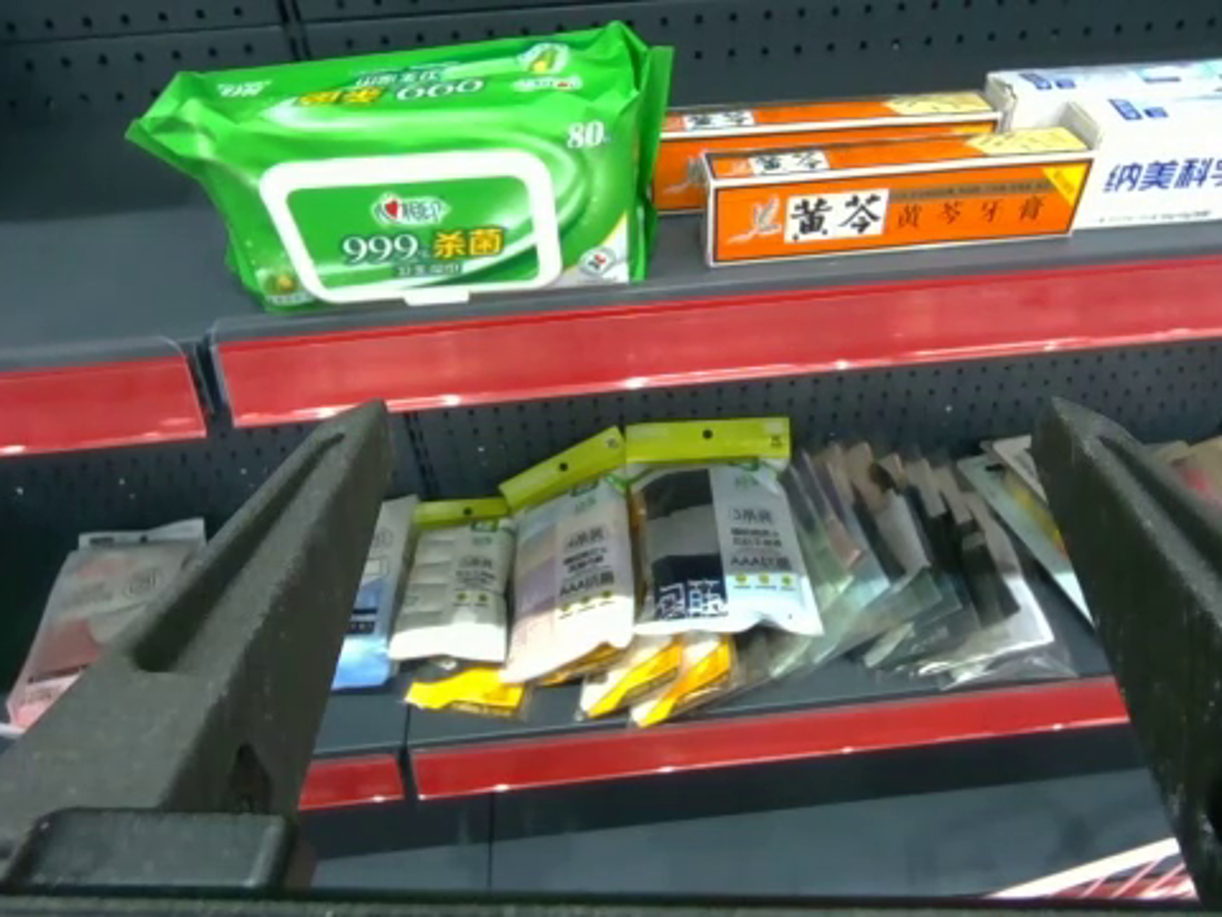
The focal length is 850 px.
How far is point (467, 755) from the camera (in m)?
0.690
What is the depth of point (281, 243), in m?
0.363
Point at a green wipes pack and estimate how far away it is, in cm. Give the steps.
Position in the image: (423, 177)
Opposite edges: (215, 200), (655, 148)
Size in the image = √((655 - 215)² + (200 - 148)²) = 443 px
Physical size ≈ 18.6 cm
Depth = focal length × physical size / size in the image = 850 × 18.6 / 443 = 35.7 cm
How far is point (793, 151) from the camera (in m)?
0.406
